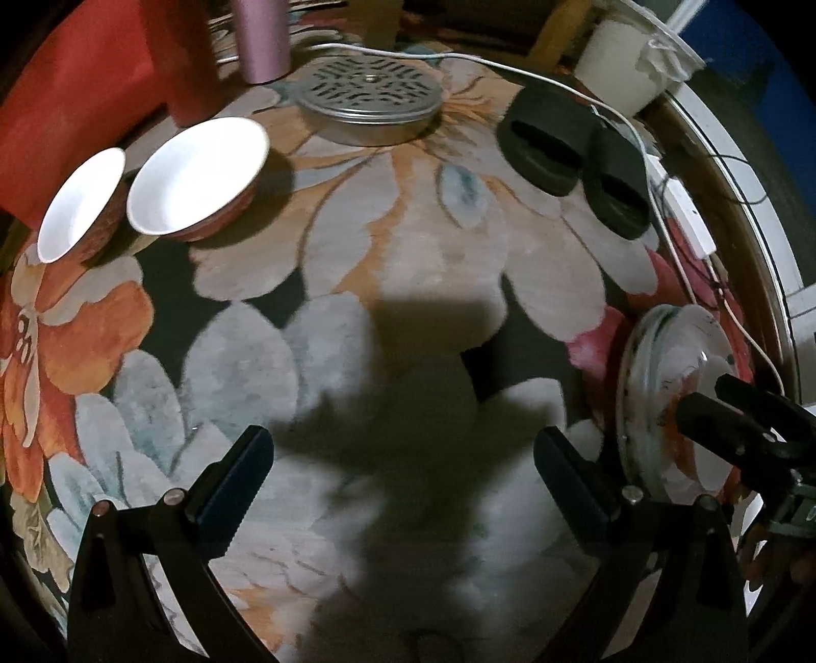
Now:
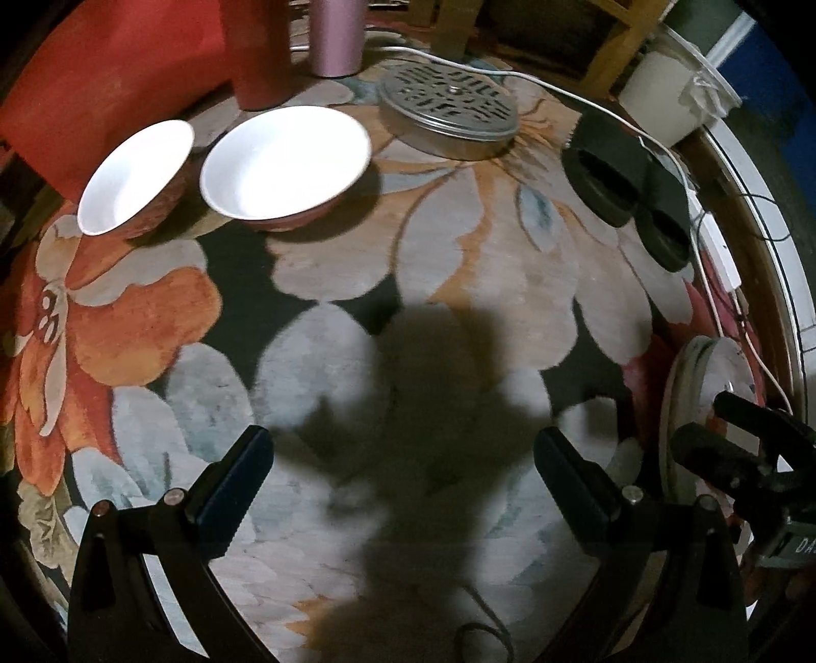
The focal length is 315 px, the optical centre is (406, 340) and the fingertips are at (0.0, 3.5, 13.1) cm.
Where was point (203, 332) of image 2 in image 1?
[141, 339]
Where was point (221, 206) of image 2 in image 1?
[141, 225]
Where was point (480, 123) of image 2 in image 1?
[393, 107]
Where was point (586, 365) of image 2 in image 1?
[520, 345]
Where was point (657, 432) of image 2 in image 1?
[614, 413]
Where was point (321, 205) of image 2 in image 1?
[218, 211]
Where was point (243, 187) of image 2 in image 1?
[168, 204]
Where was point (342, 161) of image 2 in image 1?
[240, 166]
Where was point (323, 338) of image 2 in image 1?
[235, 336]
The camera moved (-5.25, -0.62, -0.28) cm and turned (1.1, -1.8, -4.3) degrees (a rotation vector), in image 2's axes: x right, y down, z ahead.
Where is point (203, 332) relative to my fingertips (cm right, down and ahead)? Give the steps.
Match in image 1: (141, 339)
Lens distortion: too large to triangulate
Depth ≈ 17.3 cm
Right of the camera ≈ -13.2 cm
Down from the camera ≈ -0.5 cm
From the fingertips = (right, down, depth) − fingertips = (-13.2, -0.5, 17.3) − (0.0, 3.5, 13.1) = (-13.2, -4.0, 4.2) cm
Between the fingers? no
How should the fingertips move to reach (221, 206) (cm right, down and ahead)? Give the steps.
Match in image 1: (141, 225)
Lens distortion: too large to triangulate
Depth ≈ 14.6 cm
Right of the camera ≈ -10.7 cm
Down from the camera ≈ -7.7 cm
From the fingertips = (right, down, depth) − fingertips = (-10.7, -7.7, 14.6) − (0.0, 3.5, 13.1) = (-10.7, -11.2, 1.5) cm
Between the fingers? no
